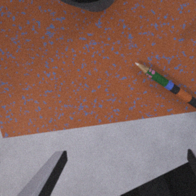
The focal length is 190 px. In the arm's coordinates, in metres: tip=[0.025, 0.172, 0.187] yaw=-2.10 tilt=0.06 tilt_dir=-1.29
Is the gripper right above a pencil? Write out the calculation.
Pencil: at (175, 89)
Where the gripper would land: (122, 102)
Error right in the image ≈ 0.070 m
Error up in the image ≈ 0.018 m
Image right, in the arm's axes = (cos(yaw), sin(yaw)) = (cos(-2.10), sin(-2.10)) = (-0.505, -0.863)
Image up, in the arm's axes = (-sin(yaw), cos(yaw)) = (0.863, -0.505)
Move = error right × image right + error up × image up = 0.070 × (-0.505, -0.863) + 0.018 × (0.863, -0.505) = (-0.020, -0.070) m
Goal = tip + move = (0.025, 0.172) + (-0.020, -0.070) = (0.005, 0.102) m
Length of the move = √((-0.020)² + (-0.070)²) = 0.073 m
Lined up (within 0.02 m)? 0.073 ≥ 0.02, so no
